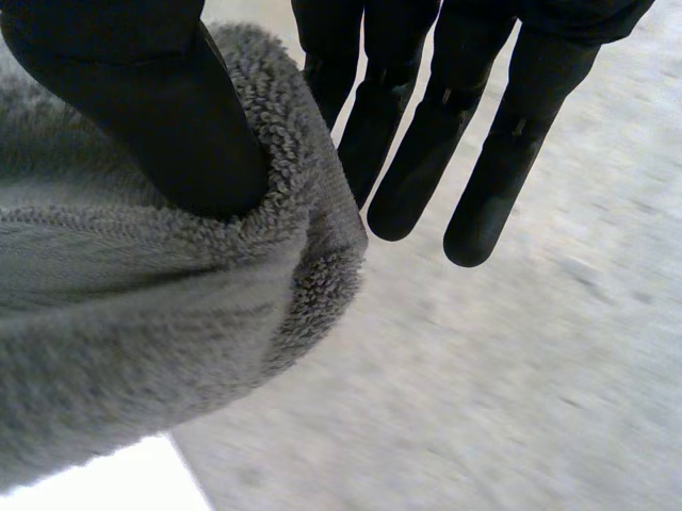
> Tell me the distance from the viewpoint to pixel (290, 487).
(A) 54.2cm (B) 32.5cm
(A)
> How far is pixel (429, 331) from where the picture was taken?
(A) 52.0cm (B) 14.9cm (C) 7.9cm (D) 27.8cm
(A)
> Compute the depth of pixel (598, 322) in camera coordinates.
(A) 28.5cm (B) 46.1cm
(B)
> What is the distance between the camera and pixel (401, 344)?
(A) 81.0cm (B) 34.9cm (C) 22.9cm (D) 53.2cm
(D)
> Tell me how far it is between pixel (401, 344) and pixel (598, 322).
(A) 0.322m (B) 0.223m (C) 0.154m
(B)
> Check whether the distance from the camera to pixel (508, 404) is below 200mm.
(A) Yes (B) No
(B)
